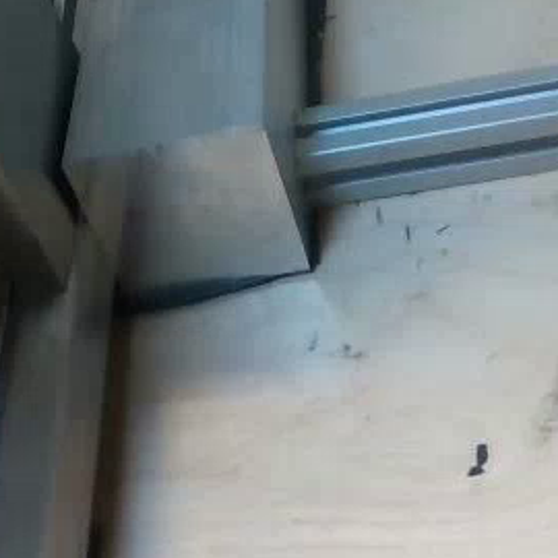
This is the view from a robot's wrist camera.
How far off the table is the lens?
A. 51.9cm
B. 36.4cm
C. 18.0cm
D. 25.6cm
B

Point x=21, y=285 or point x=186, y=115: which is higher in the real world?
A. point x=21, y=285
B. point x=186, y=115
B

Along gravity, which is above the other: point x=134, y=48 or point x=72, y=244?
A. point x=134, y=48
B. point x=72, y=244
A

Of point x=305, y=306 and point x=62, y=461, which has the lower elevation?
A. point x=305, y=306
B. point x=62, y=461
A

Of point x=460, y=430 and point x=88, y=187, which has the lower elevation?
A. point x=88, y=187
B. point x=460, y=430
B

